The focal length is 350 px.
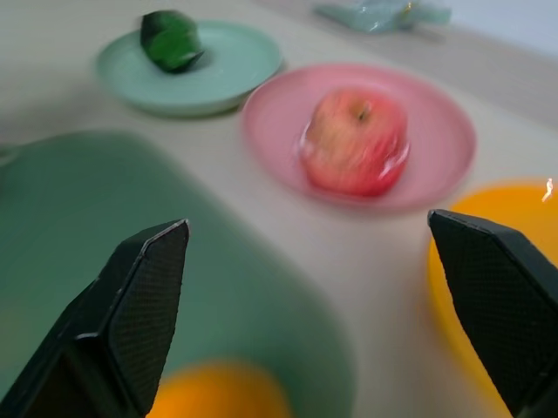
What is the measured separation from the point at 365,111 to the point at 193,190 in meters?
0.134

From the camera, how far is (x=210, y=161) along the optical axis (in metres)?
0.277

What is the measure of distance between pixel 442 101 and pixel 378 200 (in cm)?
15.5

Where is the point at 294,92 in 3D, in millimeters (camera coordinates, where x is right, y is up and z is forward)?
(20, 114, 339)

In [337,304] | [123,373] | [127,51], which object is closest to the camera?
[123,373]

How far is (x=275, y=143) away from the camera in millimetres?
290

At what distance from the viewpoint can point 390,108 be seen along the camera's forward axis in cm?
23.6

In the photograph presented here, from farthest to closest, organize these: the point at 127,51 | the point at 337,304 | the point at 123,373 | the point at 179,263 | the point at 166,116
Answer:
1. the point at 127,51
2. the point at 166,116
3. the point at 337,304
4. the point at 179,263
5. the point at 123,373

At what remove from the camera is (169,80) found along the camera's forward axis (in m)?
0.361

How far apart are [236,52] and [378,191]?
262 mm

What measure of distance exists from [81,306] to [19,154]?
0.918 ft

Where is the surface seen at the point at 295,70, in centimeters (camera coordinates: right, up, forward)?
(2.2, 14.2, 35.2)

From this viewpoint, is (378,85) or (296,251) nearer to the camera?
(296,251)

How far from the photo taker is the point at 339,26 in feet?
1.592

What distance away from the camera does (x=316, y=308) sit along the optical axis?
19.6 centimetres

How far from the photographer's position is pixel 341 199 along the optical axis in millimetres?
243

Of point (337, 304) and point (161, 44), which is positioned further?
point (161, 44)

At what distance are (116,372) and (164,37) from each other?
1.173 feet

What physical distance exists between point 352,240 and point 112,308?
0.186 m

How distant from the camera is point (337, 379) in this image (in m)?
0.170

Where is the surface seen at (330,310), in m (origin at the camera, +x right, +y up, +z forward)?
(0.032, -0.058, 0.195)

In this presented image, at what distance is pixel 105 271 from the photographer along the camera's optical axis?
6.8 cm

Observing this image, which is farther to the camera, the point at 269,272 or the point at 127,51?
the point at 127,51
